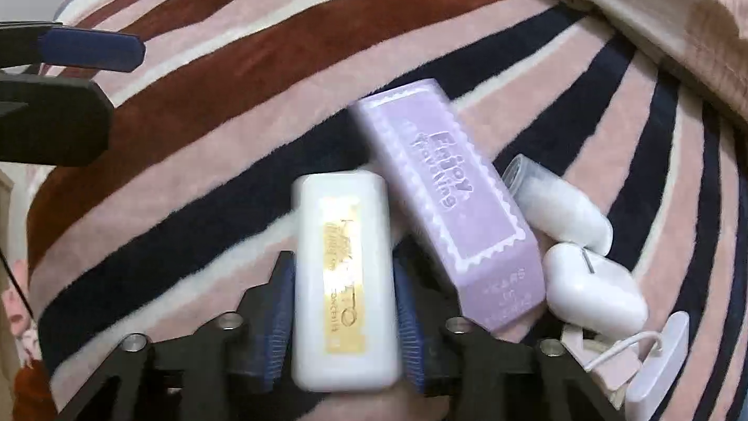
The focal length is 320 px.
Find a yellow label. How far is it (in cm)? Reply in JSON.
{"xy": [342, 273], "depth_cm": 10.5}
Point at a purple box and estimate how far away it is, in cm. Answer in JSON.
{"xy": [451, 201], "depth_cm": 10.6}
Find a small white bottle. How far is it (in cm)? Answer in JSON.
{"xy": [559, 209], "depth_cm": 11.4}
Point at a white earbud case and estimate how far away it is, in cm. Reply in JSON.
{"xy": [595, 289], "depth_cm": 8.5}
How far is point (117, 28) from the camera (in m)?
0.25
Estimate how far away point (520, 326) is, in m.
0.10
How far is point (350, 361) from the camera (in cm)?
9.0
